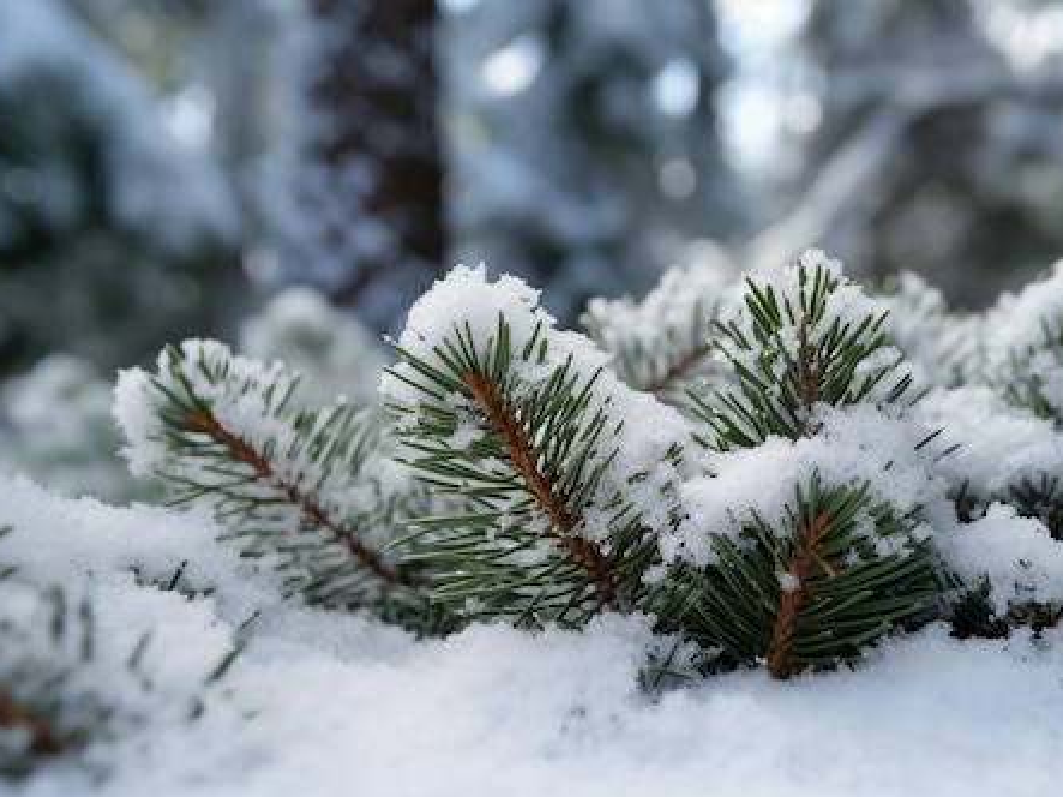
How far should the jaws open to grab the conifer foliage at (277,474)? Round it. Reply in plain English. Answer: roughly 6 centimetres
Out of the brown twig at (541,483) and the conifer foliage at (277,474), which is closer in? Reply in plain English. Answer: The brown twig is closer.
